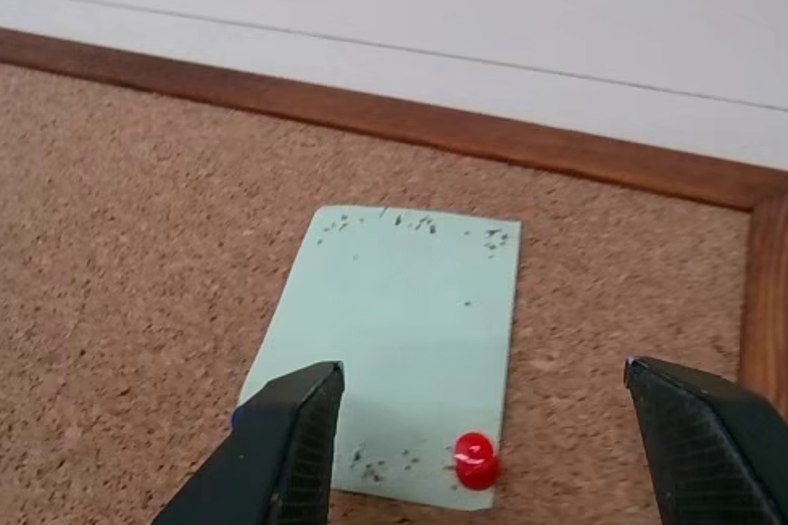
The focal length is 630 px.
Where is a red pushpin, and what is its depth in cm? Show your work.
Location: (474, 451)
Edge pixels: (468, 434), (483, 490)
Size in pixels = √((483 - 468)² + (490 - 434)²) = 58 px
Actual size ≈ 1.0 cm
Depth = focal length · actual size / size in pixels = 630 · 1.0 / 58 = 10.9 cm
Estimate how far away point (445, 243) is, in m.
0.15
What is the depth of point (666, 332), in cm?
13.3
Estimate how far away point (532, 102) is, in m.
0.21
